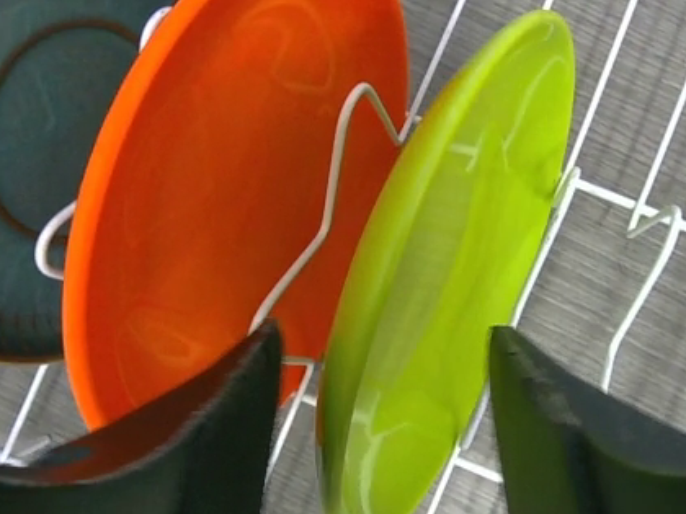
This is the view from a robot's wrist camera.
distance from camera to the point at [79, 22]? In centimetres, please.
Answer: The distance between the camera and the point at [79, 22] comes out to 17.9 centimetres.
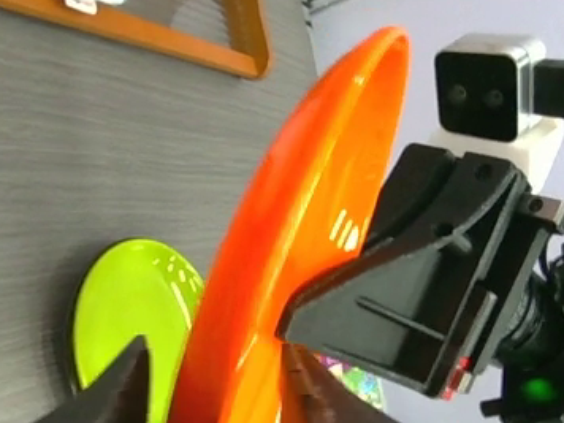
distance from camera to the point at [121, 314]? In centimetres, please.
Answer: The distance between the camera and the point at [121, 314] comes out to 41.3 centimetres.
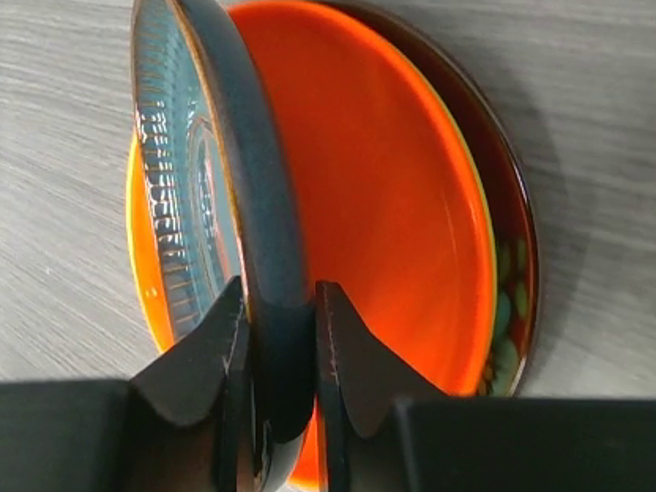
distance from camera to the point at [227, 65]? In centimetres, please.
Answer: The distance between the camera and the point at [227, 65] comes out to 11.3 centimetres.
